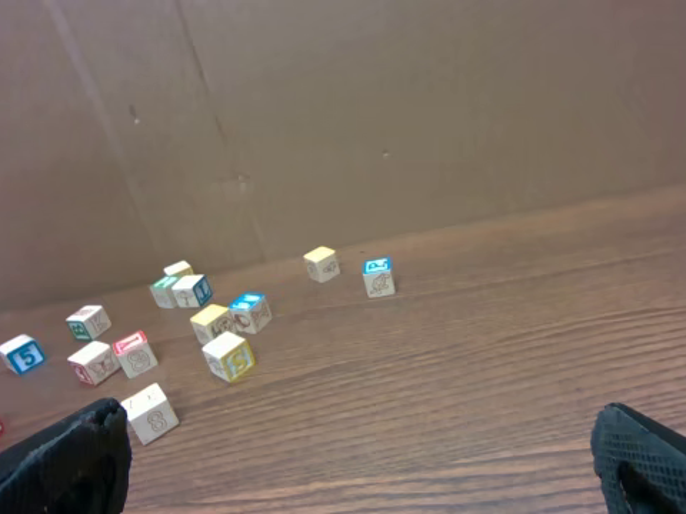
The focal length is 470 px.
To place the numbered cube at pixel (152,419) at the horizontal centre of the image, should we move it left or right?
right
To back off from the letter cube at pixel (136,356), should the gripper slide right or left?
right
